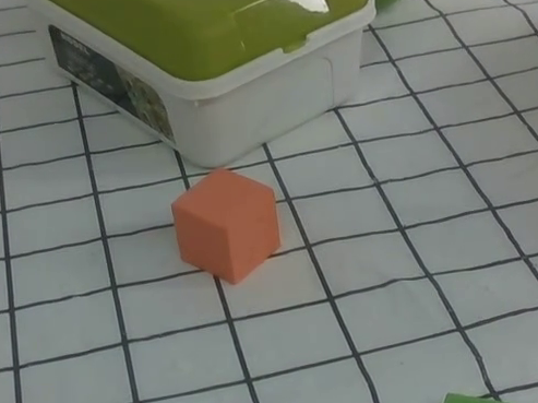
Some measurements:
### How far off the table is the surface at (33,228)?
0 millimeters

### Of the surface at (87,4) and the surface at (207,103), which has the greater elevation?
The surface at (87,4)

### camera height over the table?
303 millimeters

